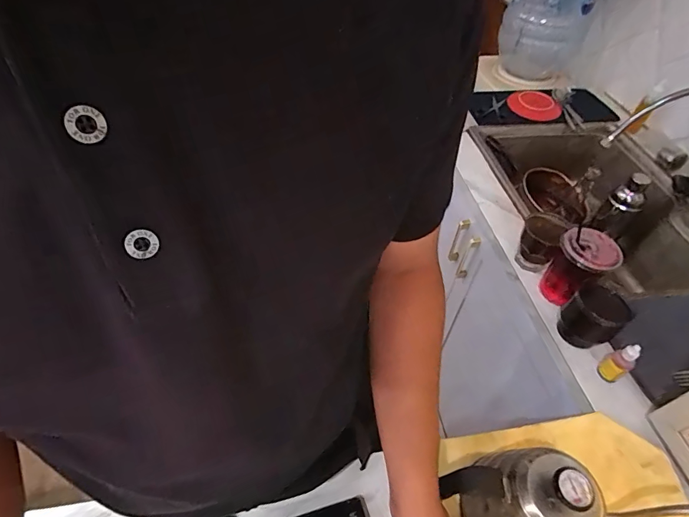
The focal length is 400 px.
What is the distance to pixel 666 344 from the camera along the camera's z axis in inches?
23.94

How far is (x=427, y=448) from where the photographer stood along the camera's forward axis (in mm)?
362

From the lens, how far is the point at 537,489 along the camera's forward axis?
38.5 cm

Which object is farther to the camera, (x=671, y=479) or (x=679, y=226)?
(x=679, y=226)

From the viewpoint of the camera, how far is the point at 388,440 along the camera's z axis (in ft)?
1.259

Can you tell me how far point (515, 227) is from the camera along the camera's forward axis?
0.785 m

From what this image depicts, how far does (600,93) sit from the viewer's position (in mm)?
1127

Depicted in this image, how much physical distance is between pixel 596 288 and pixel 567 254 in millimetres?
64

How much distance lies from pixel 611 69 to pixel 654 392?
93.3 cm

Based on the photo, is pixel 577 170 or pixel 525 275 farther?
pixel 577 170

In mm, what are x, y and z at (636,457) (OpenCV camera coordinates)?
(377, 257, 512)

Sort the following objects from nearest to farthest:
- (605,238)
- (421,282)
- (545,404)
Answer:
(421,282)
(605,238)
(545,404)

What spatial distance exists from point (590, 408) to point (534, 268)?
24.5cm

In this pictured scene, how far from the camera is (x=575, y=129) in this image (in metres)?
1.024

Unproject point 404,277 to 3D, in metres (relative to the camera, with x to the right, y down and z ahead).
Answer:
(0.056, 0.018, 0.370)

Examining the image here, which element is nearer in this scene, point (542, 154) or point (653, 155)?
point (653, 155)

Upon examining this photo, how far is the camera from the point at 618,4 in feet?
3.498

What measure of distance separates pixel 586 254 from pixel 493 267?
228mm

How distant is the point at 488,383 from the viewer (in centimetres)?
86.3

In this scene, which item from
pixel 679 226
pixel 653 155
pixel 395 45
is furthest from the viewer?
pixel 653 155

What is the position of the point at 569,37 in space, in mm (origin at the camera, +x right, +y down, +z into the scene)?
(638, -625, 1124)

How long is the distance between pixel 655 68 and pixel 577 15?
0.235 m

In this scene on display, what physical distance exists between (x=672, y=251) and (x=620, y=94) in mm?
491
